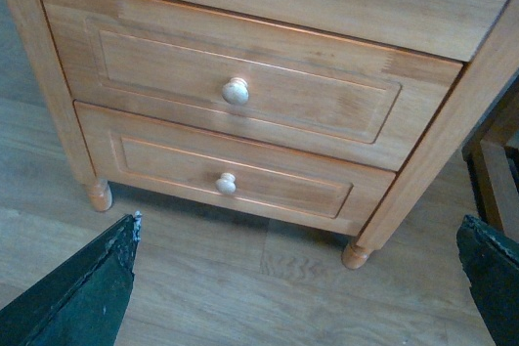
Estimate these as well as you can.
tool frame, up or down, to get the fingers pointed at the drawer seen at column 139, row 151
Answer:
down
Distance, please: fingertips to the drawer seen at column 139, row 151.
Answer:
41.7 cm
